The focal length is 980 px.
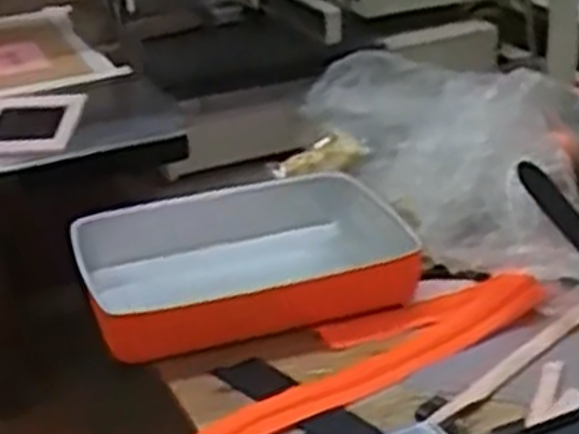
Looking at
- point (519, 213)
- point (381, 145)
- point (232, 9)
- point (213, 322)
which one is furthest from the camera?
point (232, 9)

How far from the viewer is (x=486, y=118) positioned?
89.2cm

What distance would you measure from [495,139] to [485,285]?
0.467ft

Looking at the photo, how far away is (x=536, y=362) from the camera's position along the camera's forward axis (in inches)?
28.33

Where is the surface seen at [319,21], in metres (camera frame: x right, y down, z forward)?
(0.038, -0.245, 1.252)

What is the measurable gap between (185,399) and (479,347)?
22.1 centimetres

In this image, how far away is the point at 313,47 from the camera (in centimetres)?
124.1

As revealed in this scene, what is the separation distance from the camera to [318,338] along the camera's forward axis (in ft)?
2.481

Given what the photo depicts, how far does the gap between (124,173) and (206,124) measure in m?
0.108

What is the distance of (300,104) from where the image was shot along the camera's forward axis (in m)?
1.108

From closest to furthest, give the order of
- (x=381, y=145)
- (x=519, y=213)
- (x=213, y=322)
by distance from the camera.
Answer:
(x=213, y=322), (x=519, y=213), (x=381, y=145)

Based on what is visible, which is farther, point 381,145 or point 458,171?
point 381,145

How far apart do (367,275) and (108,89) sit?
46.9 cm

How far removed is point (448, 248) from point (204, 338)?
0.727 ft

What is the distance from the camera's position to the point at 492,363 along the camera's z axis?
2.347ft

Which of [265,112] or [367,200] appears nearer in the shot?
[367,200]

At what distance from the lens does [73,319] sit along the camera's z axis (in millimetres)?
1592

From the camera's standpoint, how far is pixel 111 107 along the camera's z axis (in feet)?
3.642

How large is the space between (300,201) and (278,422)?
0.292 meters

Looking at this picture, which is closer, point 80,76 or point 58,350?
point 80,76

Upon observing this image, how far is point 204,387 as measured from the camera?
0.707 meters

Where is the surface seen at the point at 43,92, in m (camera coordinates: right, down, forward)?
(-0.269, -0.137, 1.074)

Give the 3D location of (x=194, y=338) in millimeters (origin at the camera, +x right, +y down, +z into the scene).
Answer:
(-71, 91, 730)
